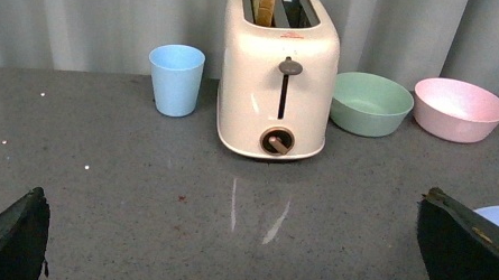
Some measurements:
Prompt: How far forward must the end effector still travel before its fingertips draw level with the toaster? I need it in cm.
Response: 35.0 centimeters.

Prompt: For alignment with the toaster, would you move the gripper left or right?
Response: Right.

